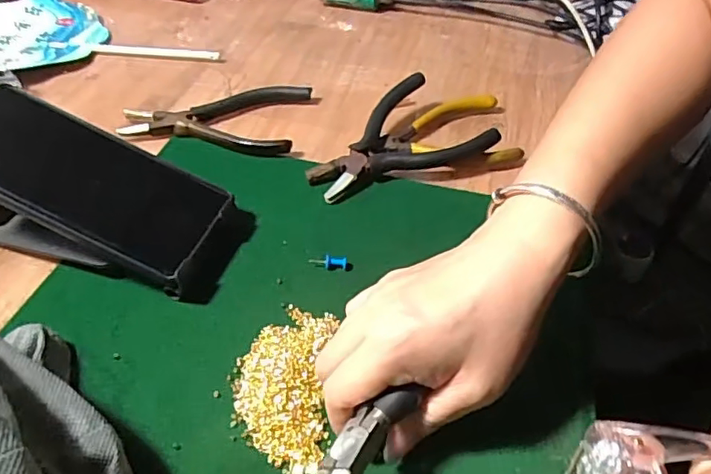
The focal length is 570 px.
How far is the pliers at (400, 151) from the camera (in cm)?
42.1
